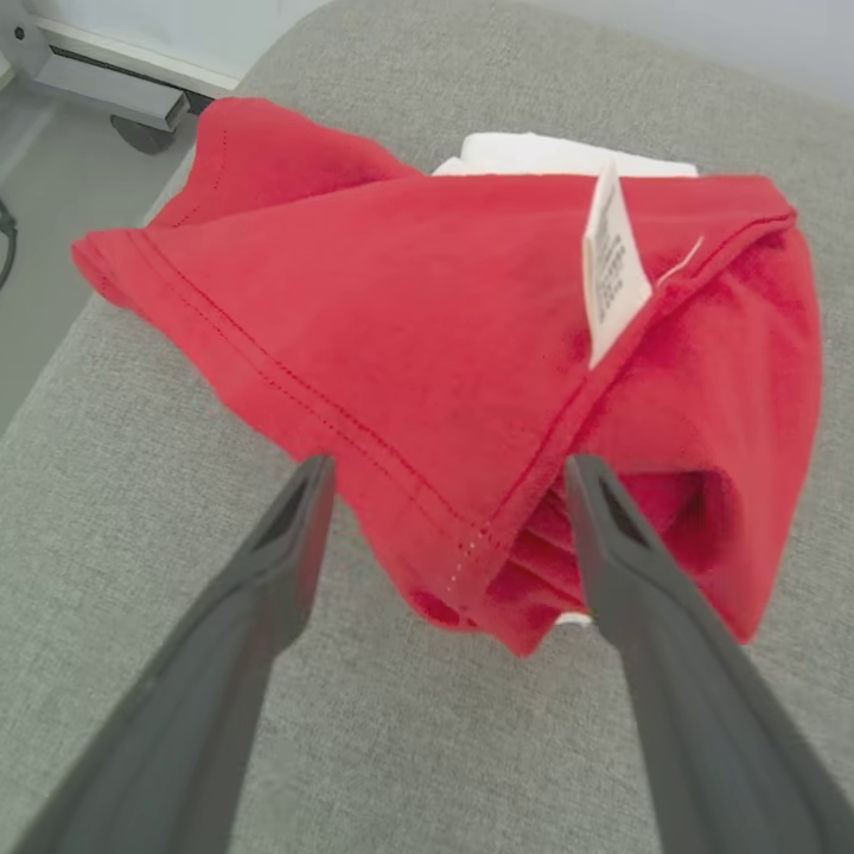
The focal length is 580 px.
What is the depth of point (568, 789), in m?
0.155
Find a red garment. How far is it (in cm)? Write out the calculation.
Pixel: (359, 286)
Endpoints: (176, 344), (812, 442)
Apparent size = sqrt((812 - 176)**2 + (442 - 344)**2) = 644 px
True size ~ 17.1 cm
Depth = focal length * true size / apparent size = 580 * 17.1 / 644 = 15.4 cm
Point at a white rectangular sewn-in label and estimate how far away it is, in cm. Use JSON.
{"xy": [618, 288], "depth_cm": 11.0}
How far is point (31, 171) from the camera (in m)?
0.644
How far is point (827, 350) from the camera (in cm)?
19.5
